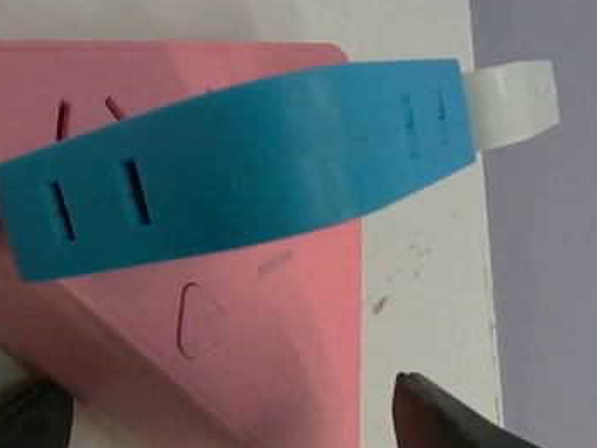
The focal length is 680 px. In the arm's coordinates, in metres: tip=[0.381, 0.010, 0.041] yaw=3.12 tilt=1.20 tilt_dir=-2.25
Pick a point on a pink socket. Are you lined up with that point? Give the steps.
Pink socket: pixel (225, 360)
Where the gripper would land, going straight down: (231, 390)
Error right in the image ≈ -0.014 m
Error up in the image ≈ 0.009 m
Image right, in the arm's axes = (cos(yaw), sin(yaw)) = (cos(3.12), sin(3.12)) = (-1.000, 0.022)
Image up, in the arm's axes = (-sin(yaw), cos(yaw)) = (-0.022, -1.000)
Move = error right × image right + error up × image up = -0.014 × (-1.000, 0.022) + 0.009 × (-0.022, -1.000) = (0.014, -0.009) m
Target = tip + move = (0.381, 0.010) + (0.014, -0.009) = (0.395, 0.001) m
Distance to move = √(0.014² + (-0.009)²) = 0.017 m
Lined up (within 0.02 m)? 0.017 < 0.02, so yes
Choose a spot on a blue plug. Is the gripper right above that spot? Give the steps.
Blue plug: pixel (225, 179)
Where the gripper would land, going straight down: (231, 390)
Error right in the image ≈ -0.069 m
Error up in the image ≈ 0.035 m
Image right, in the arm's axes = (cos(yaw), sin(yaw)) = (cos(3.12), sin(3.12)) = (-1.000, 0.022)
Image up, in the arm's axes = (-sin(yaw), cos(yaw)) = (-0.022, -1.000)
Move = error right × image right + error up × image up = -0.069 × (-1.000, 0.022) + 0.035 × (-0.022, -1.000) = (0.068, -0.037) m
Target = tip + move = (0.381, 0.010) + (0.068, -0.037) = (0.449, -0.027) m
Distance to move = √(0.068² + (-0.037)²) = 0.077 m
Lined up (within 0.02 m)? 0.077 ≥ 0.02, so no
